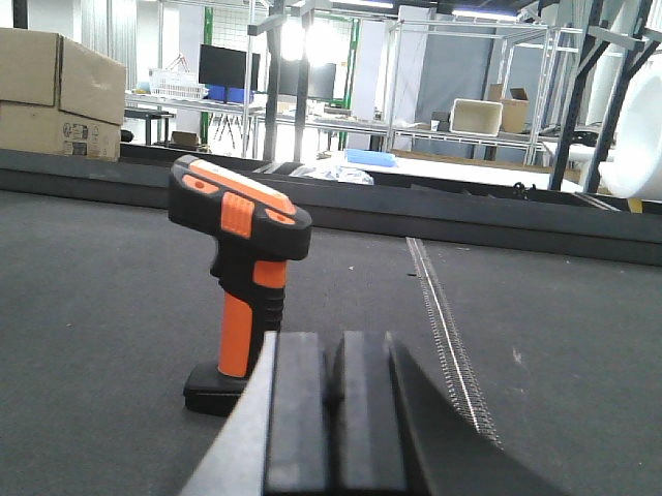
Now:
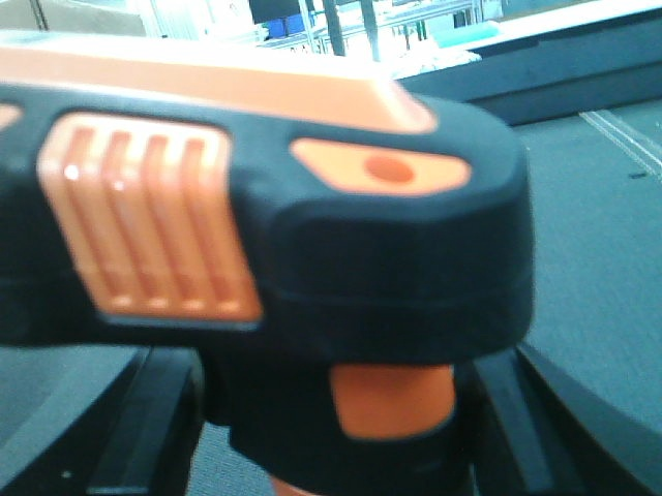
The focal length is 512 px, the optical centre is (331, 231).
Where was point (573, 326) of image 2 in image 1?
[345, 323]
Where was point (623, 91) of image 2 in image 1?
[432, 231]
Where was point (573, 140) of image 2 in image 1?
[393, 249]
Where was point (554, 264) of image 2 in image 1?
[350, 301]
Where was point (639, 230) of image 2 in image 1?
[396, 297]
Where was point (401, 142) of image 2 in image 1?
[285, 211]
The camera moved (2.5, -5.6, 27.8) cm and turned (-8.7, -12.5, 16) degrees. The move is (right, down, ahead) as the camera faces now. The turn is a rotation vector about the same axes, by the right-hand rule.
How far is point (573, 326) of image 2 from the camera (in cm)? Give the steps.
Match in image 1: (345, 323)
Lens distortion: small
Without the rotation = (345, 323) rotated by (8.7, 12.5, -16) degrees = (472, 223)
Shift in y = 223 − 326 = -103 px
Pixels from centre = 223 − 231 = -8 px
Depth = (focal length × move down − pixels from centre × move ahead) ÷ shift = (512 × (-5.6) − (-8) × 27.8) ÷ (-103) = (-2867.2 − (-222.4)) ÷ (-103) = -2644.8 ÷ (-103) = 25.7 cm
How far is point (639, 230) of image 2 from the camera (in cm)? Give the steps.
Match in image 1: (396, 297)
Lens distortion: small
Without the rotation = (396, 297) rotated by (8.7, 12.5, -16) degrees = (519, 183)
Shift in x = 519 − 639 = -120 px
Pixels from centre = 519 − 331 = 188 px
Depth = (focal length × move right − pixels from centre × move ahead) ÷ shift = (512 × 2.5 − 188 × 27.8) ÷ (-120) = (1280 − 5226.4) ÷ (-120) = -3946.4 ÷ (-120) = 32.9 cm
